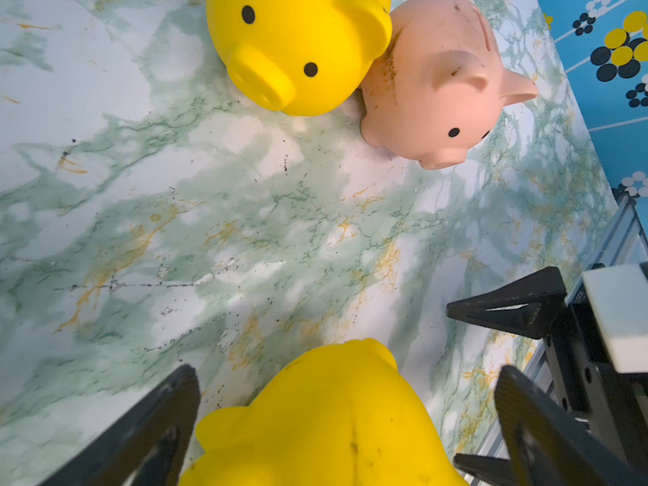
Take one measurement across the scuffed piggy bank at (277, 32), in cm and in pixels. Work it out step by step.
Real size ≈ 9.7 cm
Edge pixels: (210, 32), (391, 32)
Size in the image = 391 - 210 = 181 px
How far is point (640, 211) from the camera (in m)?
0.571
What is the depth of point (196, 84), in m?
0.200
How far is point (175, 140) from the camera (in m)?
0.188
